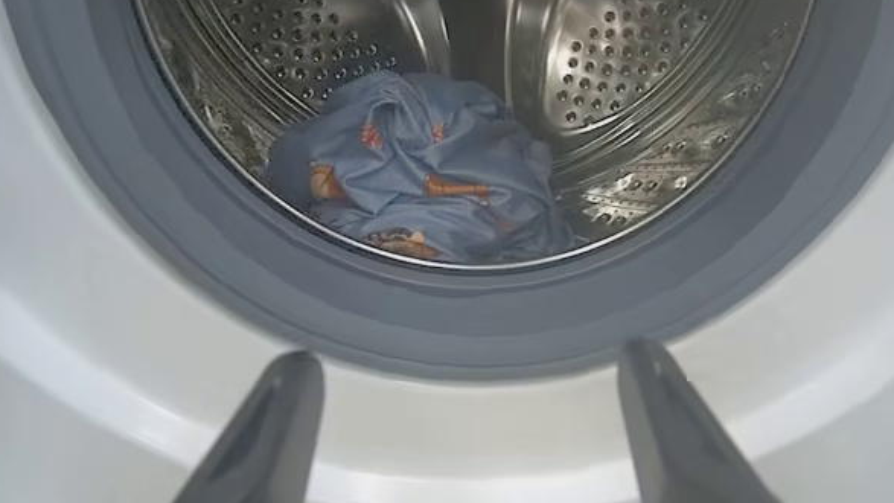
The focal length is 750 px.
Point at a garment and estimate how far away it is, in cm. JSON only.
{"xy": [413, 165], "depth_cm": 43.2}
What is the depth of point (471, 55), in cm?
58.5
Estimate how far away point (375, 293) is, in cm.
36.0
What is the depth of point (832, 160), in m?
0.298
